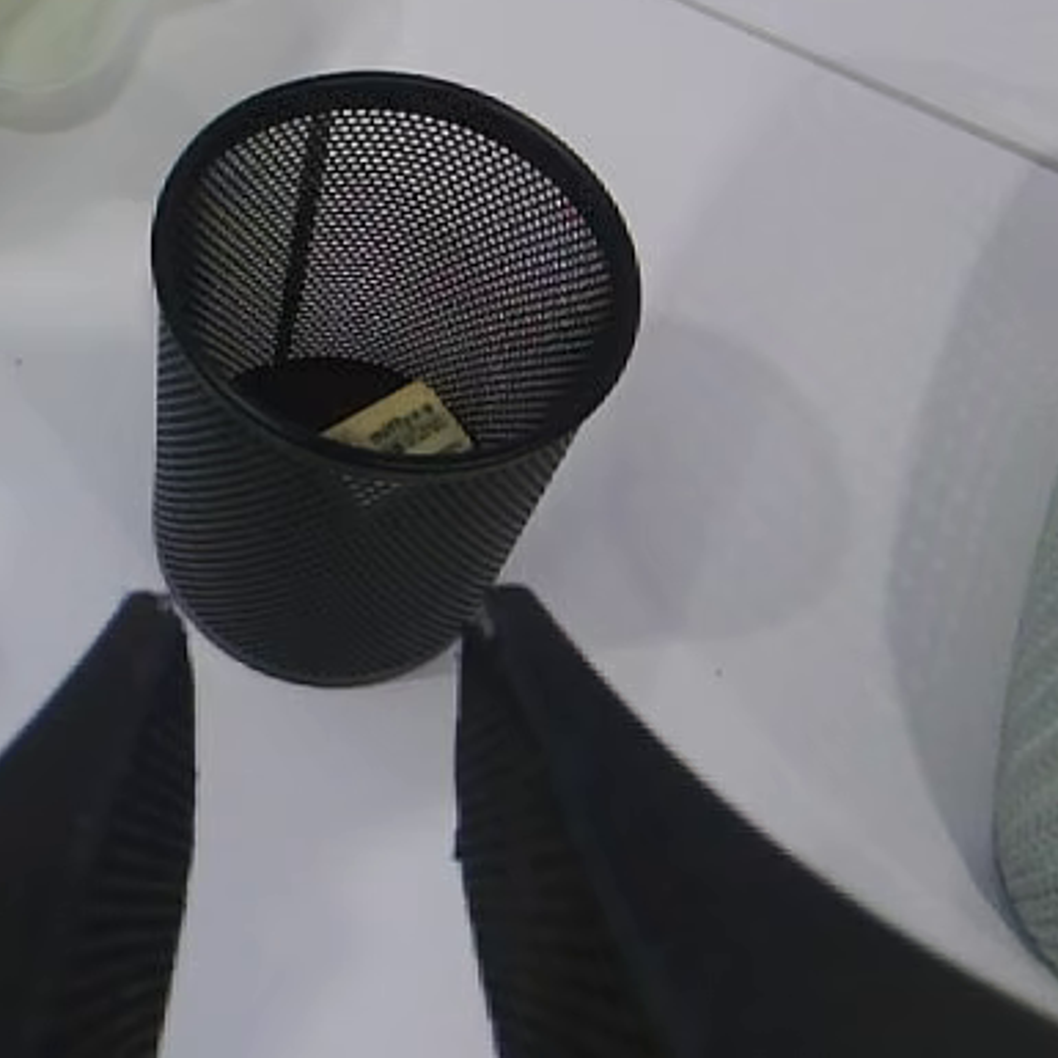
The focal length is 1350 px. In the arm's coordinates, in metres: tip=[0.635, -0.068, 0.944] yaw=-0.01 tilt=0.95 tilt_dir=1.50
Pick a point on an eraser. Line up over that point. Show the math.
Eraser: pixel (405, 430)
Going straight down, the gripper lands at: (238, 895)
Gap right in the image ≈ 0.036 m
Gap up in the image ≈ 0.096 m
Image right, in the arm's axes = (cos(yaw), sin(yaw)) = (cos(-0.01), sin(-0.01)) = (1.000, -0.010)
Image up, in the arm's axes = (-sin(yaw), cos(yaw)) = (0.010, 1.000)
Move = gap right * image right + gap up * image up = 0.036 * (1.000, -0.010) + 0.096 * (0.010, 1.000) = (0.037, 0.096) m
Goal = tip + move = (0.635, -0.068) + (0.037, 0.096) = (0.672, 0.028) m
Length of the move = sqrt(0.037^2 + 0.096^2) = 0.103 m
Lined up before the move (within 0.02 m)? 0.103 >= 0.02, so no
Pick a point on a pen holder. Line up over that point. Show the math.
Pen holder: pixel (386, 372)
Going straight down, the gripper lands at: (238, 895)
Gap right in the image ≈ 0.033 m
Gap up in the image ≈ 0.115 m
Image right, in the arm's axes = (cos(yaw), sin(yaw)) = (cos(-0.01), sin(-0.01)) = (1.000, -0.010)
Image up, in the arm's axes = (-sin(yaw), cos(yaw)) = (0.010, 1.000)
Move = gap right * image right + gap up * image up = 0.033 * (1.000, -0.010) + 0.115 * (0.010, 1.000) = (0.034, 0.115) m
Goal = tip + move = (0.635, -0.068) + (0.034, 0.115) = (0.669, 0.047) m
Length of the move = sqrt(0.034^2 + 0.115^2) = 0.120 m
Lined up before the move (within 0.02 m)? 0.120 >= 0.02, so no
